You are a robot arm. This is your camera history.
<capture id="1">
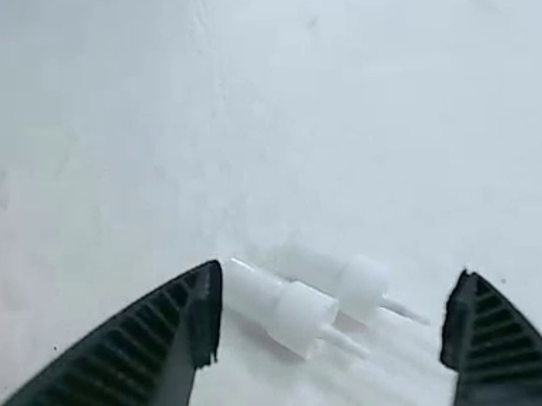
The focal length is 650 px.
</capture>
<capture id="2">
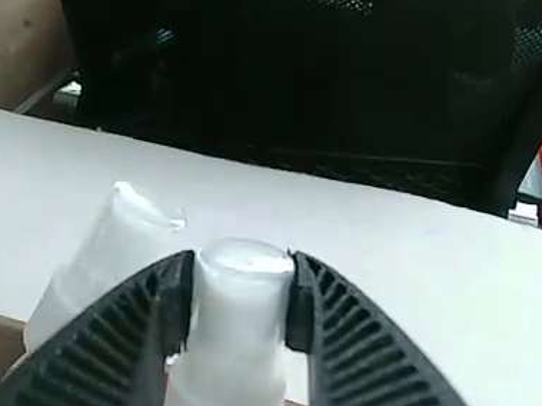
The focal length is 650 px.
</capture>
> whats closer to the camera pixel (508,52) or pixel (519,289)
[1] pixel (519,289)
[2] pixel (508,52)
[1]
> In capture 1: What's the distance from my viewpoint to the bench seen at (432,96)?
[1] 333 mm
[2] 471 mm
[1]
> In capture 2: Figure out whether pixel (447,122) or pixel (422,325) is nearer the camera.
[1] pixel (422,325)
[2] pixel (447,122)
[1]
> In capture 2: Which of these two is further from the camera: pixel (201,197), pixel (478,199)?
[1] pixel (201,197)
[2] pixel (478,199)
[2]
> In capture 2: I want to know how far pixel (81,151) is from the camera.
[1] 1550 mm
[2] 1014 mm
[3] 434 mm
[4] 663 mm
[3]
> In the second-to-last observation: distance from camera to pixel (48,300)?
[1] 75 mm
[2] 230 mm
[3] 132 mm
[2]
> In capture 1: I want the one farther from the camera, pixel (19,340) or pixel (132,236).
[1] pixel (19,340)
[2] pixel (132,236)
[2]
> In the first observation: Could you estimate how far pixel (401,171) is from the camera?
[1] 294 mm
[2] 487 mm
[1]
